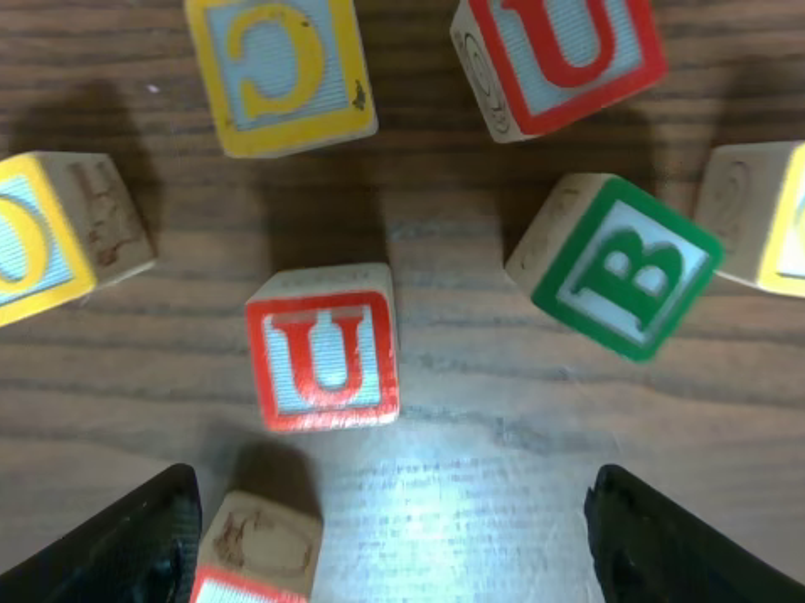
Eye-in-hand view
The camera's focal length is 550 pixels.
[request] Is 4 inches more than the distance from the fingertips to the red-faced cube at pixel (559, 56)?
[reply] Yes.
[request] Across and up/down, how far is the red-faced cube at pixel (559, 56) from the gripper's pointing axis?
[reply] Right by 1.3 inches / up by 2.7 inches.
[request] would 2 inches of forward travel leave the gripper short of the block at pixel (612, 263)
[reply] No.
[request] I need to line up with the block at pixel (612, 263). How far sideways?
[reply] Right by 1.8 inches.
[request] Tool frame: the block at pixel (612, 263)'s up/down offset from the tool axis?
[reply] Up by 1.2 inches.
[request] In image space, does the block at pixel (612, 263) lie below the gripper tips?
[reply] No.
